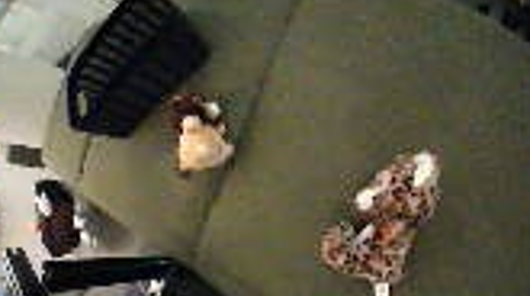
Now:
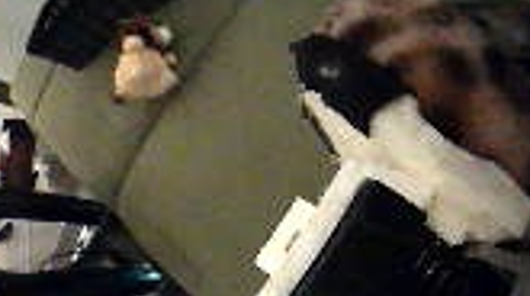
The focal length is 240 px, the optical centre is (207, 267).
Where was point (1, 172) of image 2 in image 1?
[43, 231]
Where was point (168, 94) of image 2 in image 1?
[226, 164]
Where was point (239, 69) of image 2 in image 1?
[285, 134]
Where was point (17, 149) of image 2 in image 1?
[59, 211]
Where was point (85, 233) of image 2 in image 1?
[155, 285]
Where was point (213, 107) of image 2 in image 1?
[271, 172]
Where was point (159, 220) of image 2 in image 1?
[240, 273]
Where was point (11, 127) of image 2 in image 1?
[45, 189]
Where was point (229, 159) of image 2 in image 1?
[295, 216]
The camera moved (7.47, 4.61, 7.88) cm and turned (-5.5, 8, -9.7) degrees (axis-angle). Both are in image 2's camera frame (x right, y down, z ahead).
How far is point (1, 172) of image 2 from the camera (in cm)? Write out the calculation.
Match in image 1: (43, 231)
Lens distortion: too large to triangulate
Estimated depth ~ 107.2 cm
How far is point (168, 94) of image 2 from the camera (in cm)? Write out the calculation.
Match in image 1: (226, 164)
Lens distortion: too large to triangulate
Estimated depth ~ 33.7 cm
